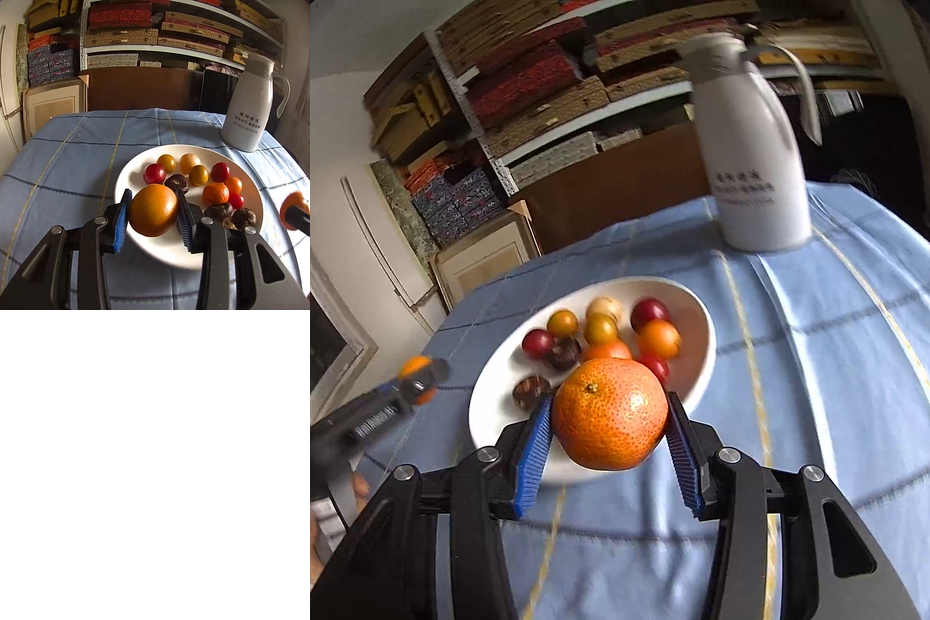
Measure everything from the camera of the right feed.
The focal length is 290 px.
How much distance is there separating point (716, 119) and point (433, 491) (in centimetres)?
40.1

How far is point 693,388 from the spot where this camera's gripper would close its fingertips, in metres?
0.087

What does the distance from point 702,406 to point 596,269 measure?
13.29 inches

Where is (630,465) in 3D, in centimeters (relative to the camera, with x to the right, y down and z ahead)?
(0.4, 5.6, 9.7)

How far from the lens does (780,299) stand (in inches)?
10.66

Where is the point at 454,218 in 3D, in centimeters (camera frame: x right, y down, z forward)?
(-86.3, -49.1, 132.3)

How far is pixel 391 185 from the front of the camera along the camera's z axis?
113.1 centimetres

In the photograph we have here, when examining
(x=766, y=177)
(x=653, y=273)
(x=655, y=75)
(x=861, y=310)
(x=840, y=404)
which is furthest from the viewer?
(x=655, y=75)

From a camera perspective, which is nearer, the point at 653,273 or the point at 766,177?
the point at 766,177

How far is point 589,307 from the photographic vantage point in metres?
0.332

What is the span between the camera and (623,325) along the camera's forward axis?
0.331 meters

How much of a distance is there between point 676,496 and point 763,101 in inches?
15.91

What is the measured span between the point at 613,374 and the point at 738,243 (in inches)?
13.43

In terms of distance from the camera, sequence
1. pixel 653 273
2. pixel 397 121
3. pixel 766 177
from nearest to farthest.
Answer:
pixel 766 177 < pixel 653 273 < pixel 397 121

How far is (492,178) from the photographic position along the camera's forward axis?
47.22 inches

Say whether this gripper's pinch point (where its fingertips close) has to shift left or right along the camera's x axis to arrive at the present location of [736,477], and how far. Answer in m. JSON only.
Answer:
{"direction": "right", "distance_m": 0.036}

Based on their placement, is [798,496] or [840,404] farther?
[840,404]

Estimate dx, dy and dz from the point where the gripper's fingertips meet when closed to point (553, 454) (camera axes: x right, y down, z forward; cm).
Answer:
(-5.3, 7.8, 9.5)

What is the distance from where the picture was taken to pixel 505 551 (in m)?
0.162

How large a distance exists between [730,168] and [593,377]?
32.0cm

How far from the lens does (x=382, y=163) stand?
1.050 m

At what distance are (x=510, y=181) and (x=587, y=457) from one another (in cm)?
132.3

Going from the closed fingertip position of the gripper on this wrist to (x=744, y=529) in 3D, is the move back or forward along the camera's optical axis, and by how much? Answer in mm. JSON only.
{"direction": "back", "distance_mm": 78}

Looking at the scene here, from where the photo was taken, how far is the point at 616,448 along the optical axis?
0.093m

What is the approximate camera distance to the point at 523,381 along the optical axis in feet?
0.910

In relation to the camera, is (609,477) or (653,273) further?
(653,273)

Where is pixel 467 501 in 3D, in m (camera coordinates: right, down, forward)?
(-0.037, 0.047, 0.054)
